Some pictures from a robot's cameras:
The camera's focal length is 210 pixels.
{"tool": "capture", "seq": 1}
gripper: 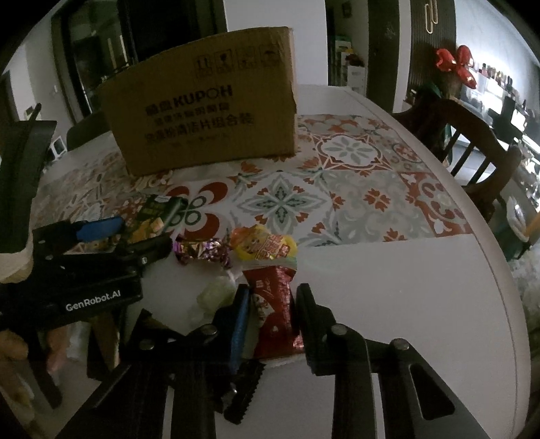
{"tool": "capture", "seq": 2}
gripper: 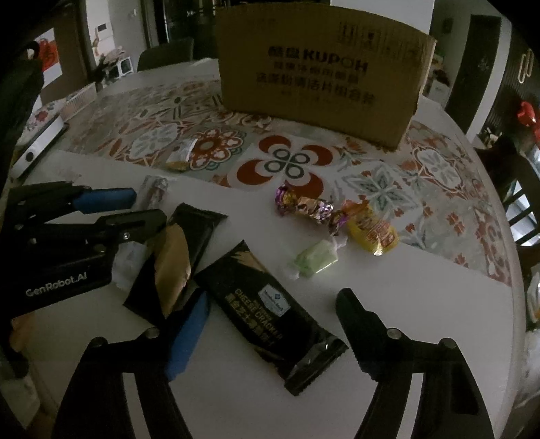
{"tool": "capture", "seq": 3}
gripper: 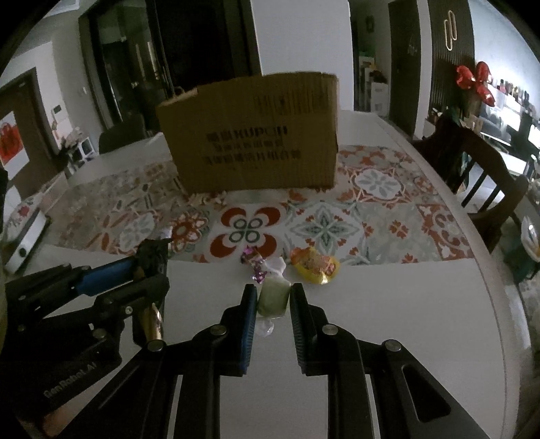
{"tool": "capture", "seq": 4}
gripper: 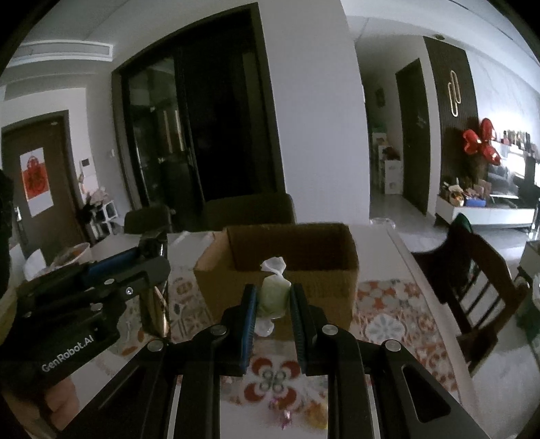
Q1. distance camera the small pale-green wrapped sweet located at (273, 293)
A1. Approx. 10.8 cm.

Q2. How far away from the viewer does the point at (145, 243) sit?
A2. Approx. 15.4 cm.

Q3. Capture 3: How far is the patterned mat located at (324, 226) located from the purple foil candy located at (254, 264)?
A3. Approx. 9.1 cm.

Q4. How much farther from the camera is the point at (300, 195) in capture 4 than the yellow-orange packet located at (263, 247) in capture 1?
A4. 132.2 cm.

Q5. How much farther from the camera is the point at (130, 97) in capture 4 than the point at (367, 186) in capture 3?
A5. 119.0 cm.

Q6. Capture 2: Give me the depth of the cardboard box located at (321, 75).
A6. Approx. 17.6 cm.

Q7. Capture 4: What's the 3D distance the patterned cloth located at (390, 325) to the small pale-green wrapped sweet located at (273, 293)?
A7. Approx. 31.3 cm.

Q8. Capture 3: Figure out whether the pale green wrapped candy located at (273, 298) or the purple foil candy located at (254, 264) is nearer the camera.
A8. The pale green wrapped candy.

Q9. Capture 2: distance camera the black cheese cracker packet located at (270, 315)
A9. Approx. 10.2 cm.

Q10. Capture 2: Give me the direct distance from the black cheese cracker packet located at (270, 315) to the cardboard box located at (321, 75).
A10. Approx. 21.8 cm.

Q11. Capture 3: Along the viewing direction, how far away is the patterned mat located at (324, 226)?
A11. Approx. 23.4 cm.

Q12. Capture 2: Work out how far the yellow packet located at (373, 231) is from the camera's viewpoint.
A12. Approx. 12.5 cm.

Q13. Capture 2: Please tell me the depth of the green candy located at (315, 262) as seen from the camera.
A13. Approx. 12.1 cm.

